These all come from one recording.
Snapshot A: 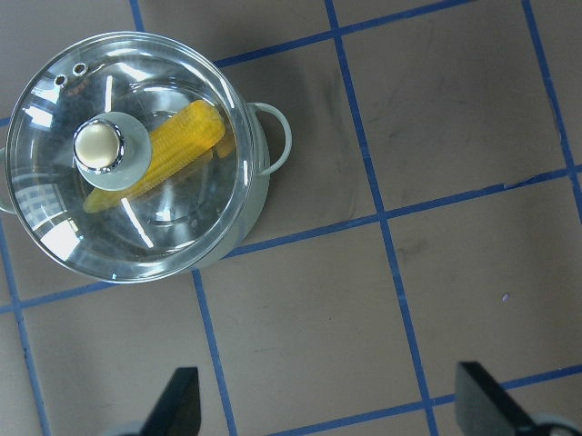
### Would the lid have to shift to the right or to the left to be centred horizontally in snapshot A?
right

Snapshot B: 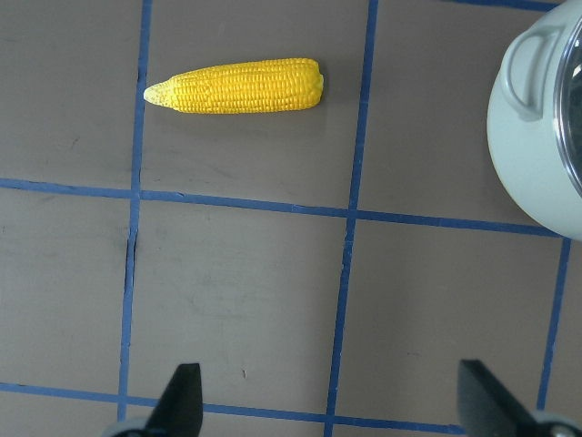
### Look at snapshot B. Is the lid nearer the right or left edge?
right

